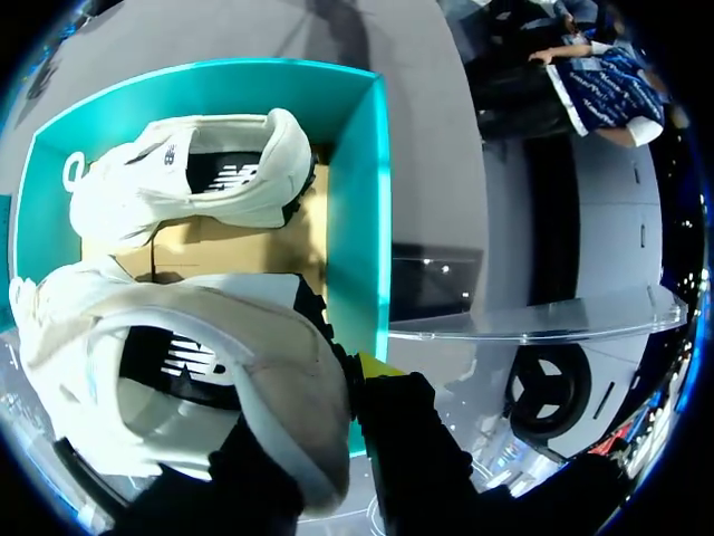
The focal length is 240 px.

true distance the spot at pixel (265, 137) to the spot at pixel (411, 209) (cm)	21
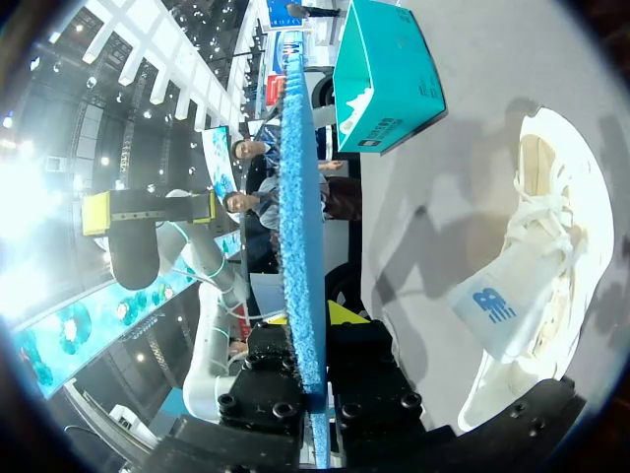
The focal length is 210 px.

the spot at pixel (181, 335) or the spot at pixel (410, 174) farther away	spot at pixel (181, 335)
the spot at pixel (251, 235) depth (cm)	280
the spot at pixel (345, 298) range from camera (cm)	260
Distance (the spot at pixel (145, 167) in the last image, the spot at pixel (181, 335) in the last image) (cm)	484
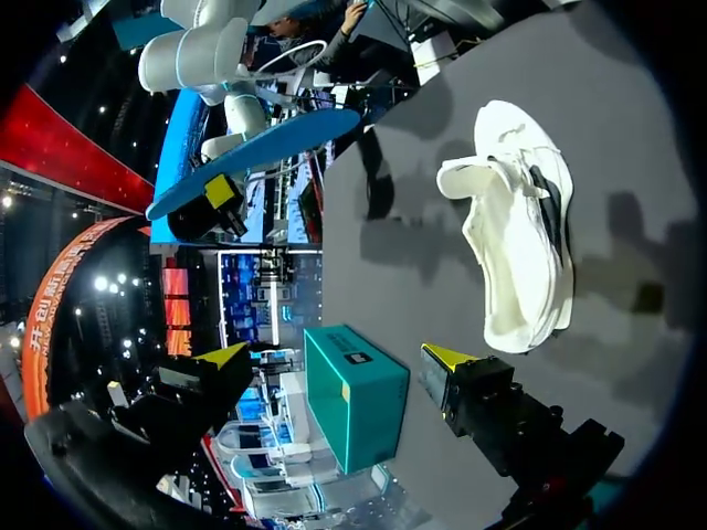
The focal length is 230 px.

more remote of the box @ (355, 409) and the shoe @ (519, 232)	box
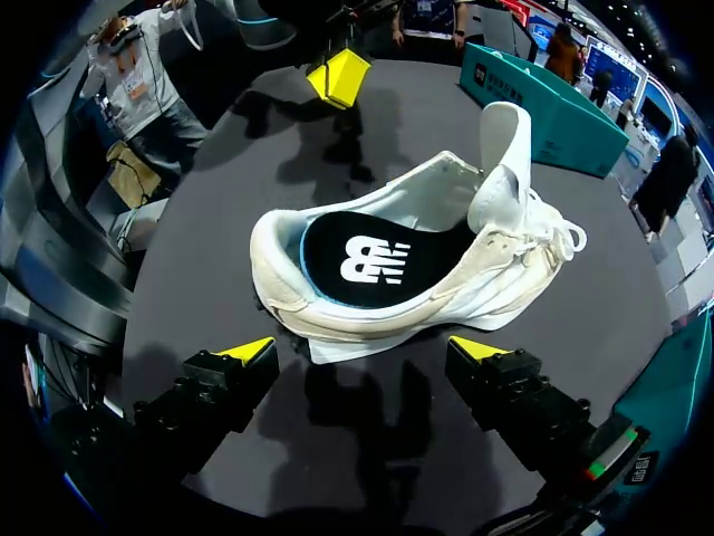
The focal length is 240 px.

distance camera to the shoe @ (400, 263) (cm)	14
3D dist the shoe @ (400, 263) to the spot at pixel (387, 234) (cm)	2
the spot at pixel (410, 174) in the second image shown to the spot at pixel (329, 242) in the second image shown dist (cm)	224
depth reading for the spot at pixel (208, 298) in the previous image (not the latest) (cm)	534
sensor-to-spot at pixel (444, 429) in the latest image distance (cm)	15
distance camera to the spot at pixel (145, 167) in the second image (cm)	372
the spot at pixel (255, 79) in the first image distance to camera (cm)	12
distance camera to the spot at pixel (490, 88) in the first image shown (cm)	89
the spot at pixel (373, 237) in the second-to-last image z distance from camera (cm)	60
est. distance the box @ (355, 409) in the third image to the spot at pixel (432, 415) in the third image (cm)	16
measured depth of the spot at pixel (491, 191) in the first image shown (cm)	134
